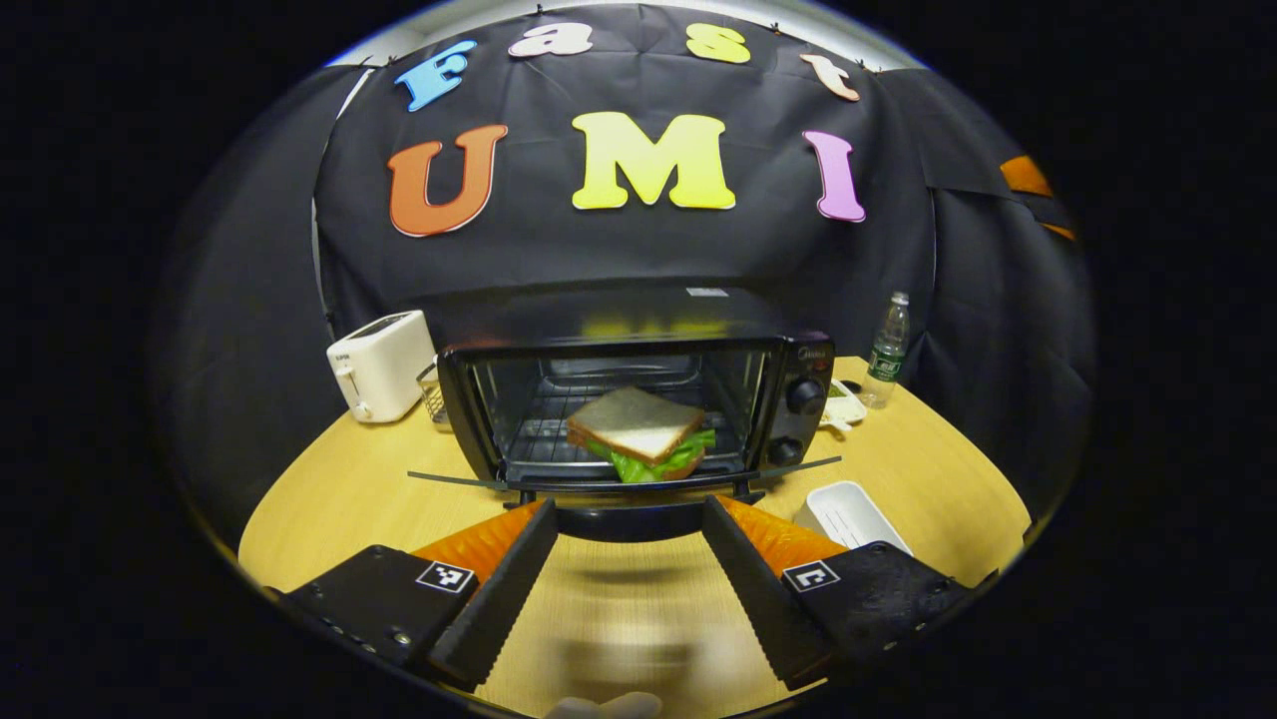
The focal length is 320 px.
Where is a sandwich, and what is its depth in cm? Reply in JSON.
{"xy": [636, 427], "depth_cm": 28.4}
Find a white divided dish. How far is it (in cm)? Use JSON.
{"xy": [840, 512], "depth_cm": 24.0}
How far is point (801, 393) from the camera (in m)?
0.232
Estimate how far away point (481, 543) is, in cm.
9.2
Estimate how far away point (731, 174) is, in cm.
52.3
